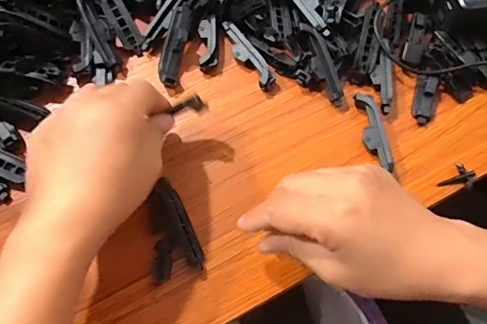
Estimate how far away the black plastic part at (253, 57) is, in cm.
37.7
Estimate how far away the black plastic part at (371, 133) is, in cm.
34.6
